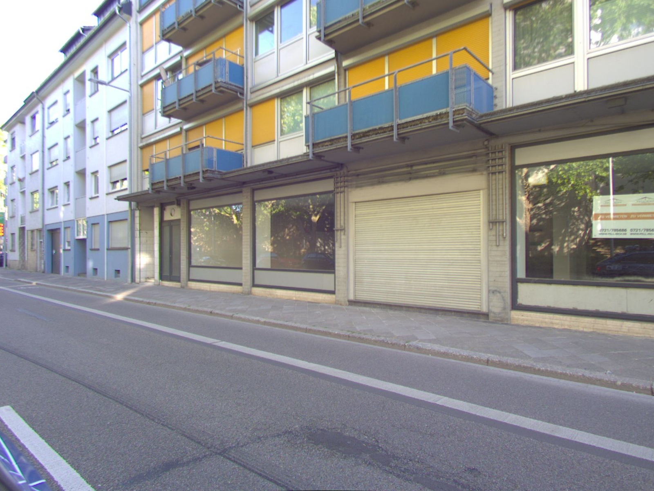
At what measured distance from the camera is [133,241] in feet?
61.7

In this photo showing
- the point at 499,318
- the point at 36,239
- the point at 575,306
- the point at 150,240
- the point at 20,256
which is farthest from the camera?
the point at 20,256

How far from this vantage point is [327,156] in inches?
376

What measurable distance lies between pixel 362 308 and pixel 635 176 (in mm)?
8212

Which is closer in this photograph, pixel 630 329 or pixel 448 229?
pixel 630 329

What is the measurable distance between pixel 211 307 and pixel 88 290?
9.16m

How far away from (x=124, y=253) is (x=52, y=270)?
13428mm

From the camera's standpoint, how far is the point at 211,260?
16551mm

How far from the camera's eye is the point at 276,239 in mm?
19211

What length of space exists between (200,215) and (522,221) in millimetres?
12061

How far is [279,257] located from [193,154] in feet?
25.0

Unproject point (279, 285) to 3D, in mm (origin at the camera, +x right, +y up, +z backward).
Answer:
(-1434, -1168, -12295)

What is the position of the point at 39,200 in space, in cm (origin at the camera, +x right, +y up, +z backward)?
(-2081, 316, -2959)

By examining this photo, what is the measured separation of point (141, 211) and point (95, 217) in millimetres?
5623

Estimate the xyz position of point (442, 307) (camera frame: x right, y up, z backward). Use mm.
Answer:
(2492, -1289, -8759)

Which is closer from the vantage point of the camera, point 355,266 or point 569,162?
point 569,162

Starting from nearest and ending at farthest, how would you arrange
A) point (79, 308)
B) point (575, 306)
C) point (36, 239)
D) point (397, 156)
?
point (575, 306)
point (397, 156)
point (79, 308)
point (36, 239)

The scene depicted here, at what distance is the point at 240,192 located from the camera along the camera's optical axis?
13.6 m

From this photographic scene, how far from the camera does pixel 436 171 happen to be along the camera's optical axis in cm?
870

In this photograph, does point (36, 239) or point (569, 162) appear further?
point (36, 239)

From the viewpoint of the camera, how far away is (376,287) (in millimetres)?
9895

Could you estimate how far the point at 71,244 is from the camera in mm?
24868

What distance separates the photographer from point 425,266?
9094 millimetres
